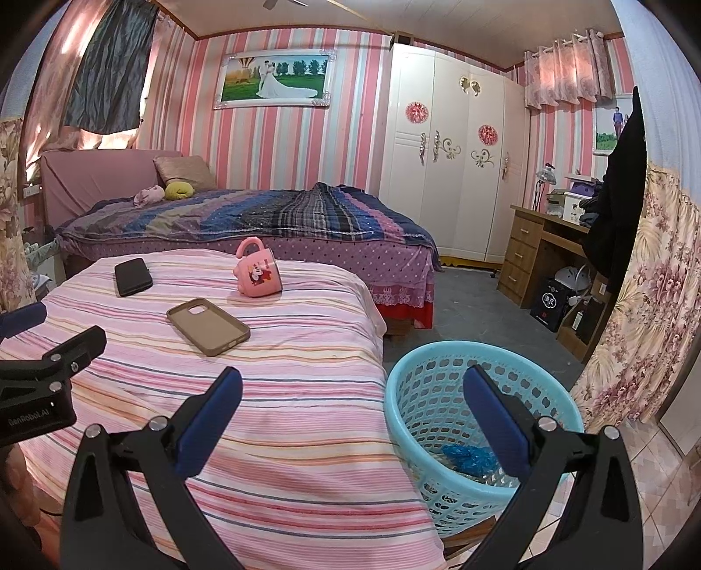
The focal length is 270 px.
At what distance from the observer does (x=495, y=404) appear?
3.10 inches

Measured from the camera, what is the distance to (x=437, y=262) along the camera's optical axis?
1.104m

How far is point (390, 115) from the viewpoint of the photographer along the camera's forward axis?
2.022 metres

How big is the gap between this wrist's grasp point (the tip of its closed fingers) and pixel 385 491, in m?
0.133

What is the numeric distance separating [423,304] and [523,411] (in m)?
1.042

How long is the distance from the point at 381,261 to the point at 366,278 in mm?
93

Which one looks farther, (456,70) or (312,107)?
(312,107)

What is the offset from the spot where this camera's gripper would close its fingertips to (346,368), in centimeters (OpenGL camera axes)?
(-0.7, -5.8, -17.7)

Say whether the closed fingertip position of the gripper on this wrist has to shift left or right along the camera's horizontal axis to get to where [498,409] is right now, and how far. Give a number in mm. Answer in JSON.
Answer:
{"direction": "right", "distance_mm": 49}

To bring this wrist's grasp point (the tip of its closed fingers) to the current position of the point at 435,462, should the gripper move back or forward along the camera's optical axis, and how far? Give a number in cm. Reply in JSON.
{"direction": "forward", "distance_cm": 4.7}

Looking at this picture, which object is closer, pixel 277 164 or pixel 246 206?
pixel 246 206

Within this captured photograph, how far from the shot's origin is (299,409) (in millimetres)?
238

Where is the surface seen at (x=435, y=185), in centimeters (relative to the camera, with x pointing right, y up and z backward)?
(77.3, 93.9, -228.5)

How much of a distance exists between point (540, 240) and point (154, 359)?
212.4 cm

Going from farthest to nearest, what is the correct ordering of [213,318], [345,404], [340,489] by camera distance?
[213,318] → [345,404] → [340,489]

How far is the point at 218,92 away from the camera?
2.217m

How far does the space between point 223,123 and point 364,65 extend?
5.640 feet

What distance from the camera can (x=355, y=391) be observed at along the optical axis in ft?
0.881

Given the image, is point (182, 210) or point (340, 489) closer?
point (340, 489)

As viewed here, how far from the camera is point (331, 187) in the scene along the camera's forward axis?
9.010ft

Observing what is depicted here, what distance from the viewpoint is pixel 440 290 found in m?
1.947

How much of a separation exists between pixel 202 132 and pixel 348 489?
3.437 m

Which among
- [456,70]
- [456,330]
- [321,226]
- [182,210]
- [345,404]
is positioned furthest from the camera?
[456,70]

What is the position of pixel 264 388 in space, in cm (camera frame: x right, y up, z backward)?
(-9.1, -10.6, -25.9)

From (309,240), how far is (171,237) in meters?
0.598

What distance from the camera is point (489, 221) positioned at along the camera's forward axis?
2428mm

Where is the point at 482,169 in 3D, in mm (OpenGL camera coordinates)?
(1283, 1159, -2237)
